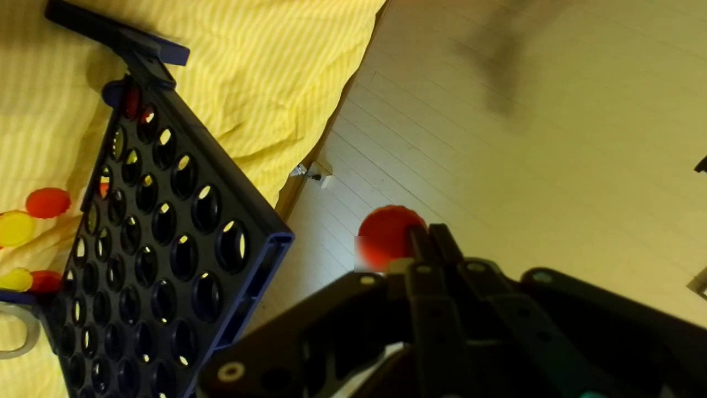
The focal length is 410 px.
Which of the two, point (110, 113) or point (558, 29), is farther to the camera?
point (558, 29)

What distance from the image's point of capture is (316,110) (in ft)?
1.457

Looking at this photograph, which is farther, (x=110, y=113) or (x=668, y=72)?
(x=668, y=72)

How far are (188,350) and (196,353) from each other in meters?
0.019

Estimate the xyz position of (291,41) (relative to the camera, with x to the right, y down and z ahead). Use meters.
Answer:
(-0.064, -0.157, 0.396)

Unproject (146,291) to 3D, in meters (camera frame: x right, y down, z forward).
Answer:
(-0.136, 0.057, 0.261)

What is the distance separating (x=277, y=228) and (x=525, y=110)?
1350mm

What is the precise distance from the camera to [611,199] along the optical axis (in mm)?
1237

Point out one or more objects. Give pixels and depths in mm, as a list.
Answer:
- blue board (145, 229): 266 mm

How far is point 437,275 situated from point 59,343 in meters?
0.376

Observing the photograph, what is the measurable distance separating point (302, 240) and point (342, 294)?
6.261ft

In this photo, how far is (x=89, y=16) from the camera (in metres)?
0.281

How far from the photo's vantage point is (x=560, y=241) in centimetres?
132.6

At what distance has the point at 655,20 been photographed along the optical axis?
44.97 inches

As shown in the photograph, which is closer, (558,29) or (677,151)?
(677,151)

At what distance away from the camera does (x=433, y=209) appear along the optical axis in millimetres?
1574

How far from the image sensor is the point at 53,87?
298 mm

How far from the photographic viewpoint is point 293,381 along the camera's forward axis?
0.279ft
